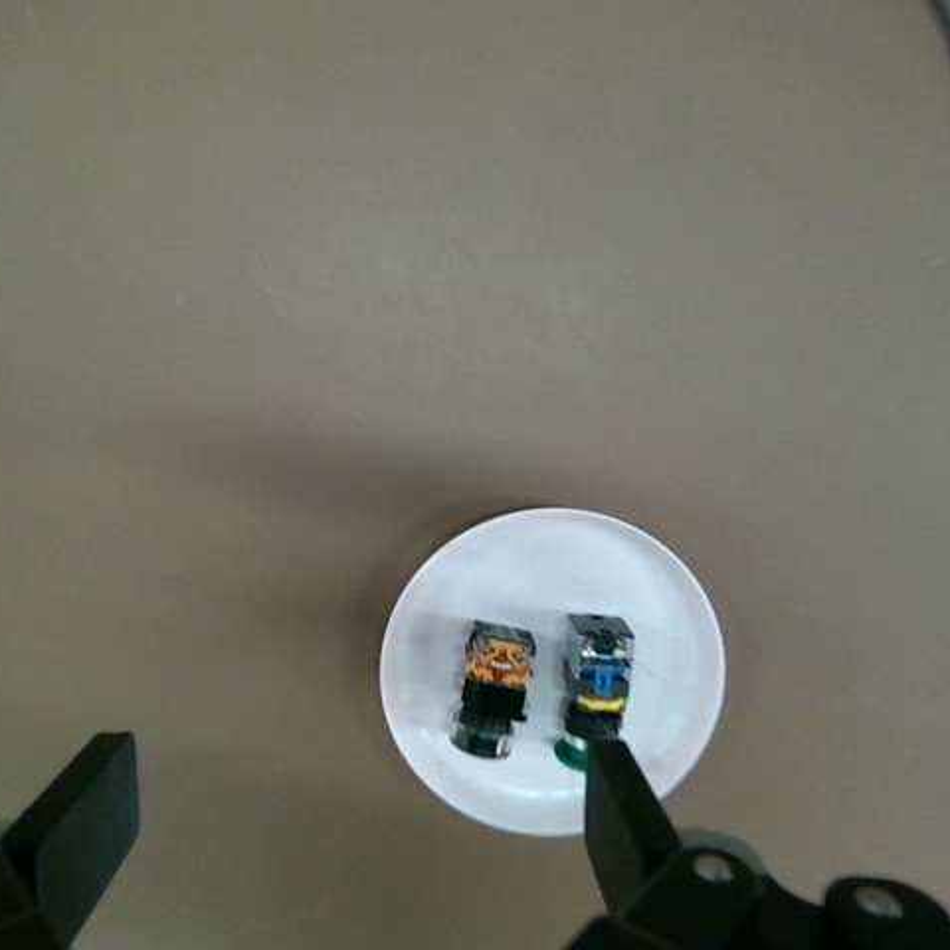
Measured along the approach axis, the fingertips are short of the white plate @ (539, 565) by 25.4 centimeters.
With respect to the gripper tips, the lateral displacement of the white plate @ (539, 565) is 7.9 centimeters to the right.
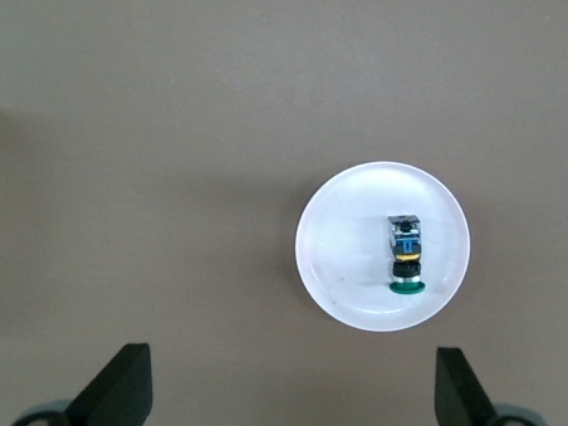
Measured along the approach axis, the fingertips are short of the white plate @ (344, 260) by 36.1 centimeters.
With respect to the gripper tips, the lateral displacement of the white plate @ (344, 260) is 3.1 centimeters to the right.
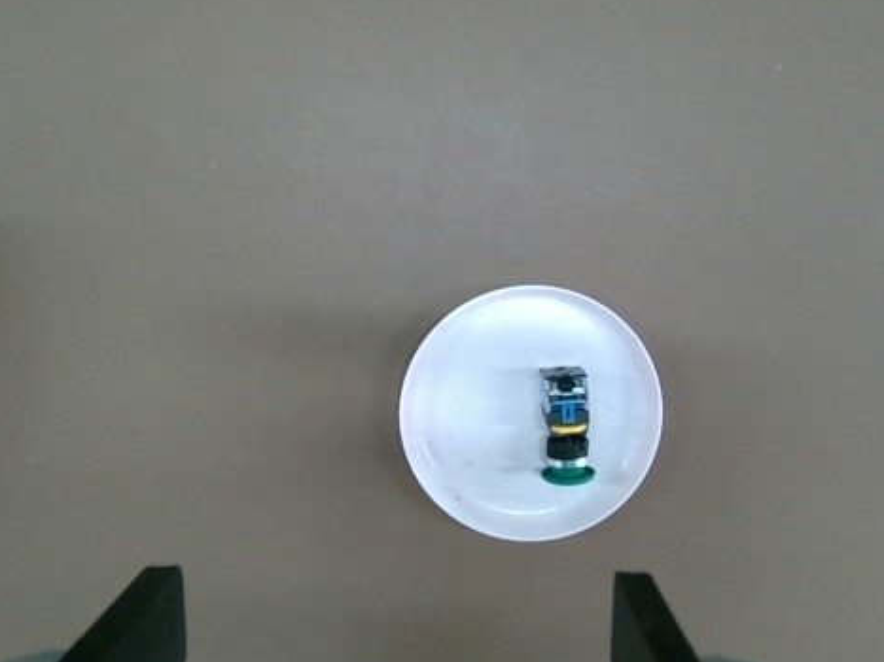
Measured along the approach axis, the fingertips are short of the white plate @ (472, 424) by 36.2 centimeters.
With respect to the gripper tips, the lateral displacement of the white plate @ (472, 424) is 2.8 centimeters to the right.
